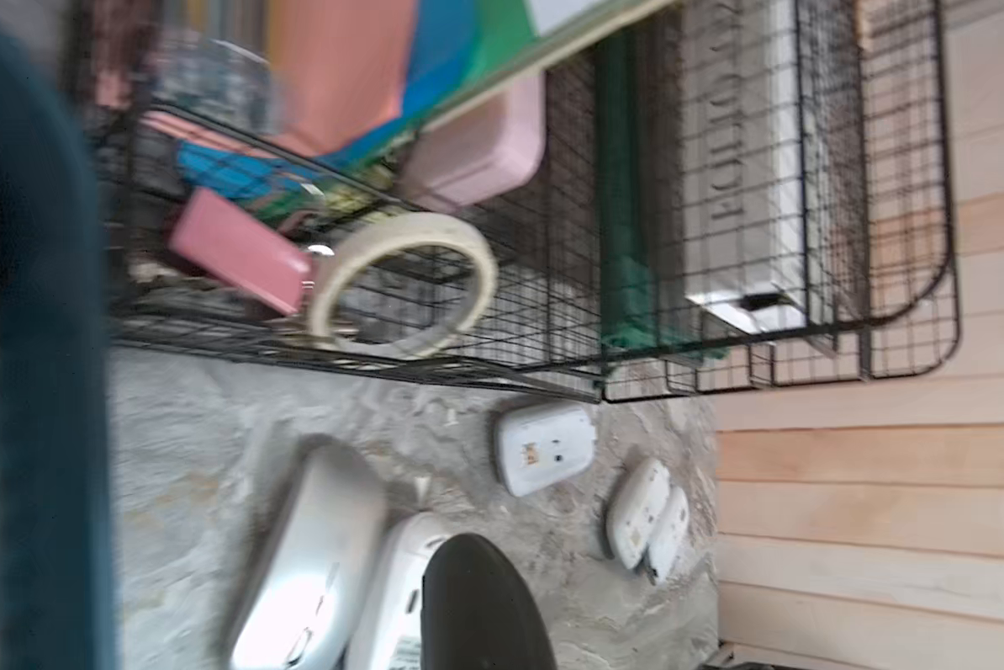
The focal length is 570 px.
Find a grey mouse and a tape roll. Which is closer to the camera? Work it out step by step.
Grey mouse: pixel (309, 584), depth: about 25.3 cm
Tape roll: pixel (421, 230), depth: about 22.9 cm
Compare the depths: 22.9 < 25.3
Closer: tape roll
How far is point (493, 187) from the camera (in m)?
0.287
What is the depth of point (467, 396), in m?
0.370
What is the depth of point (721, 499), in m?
0.776
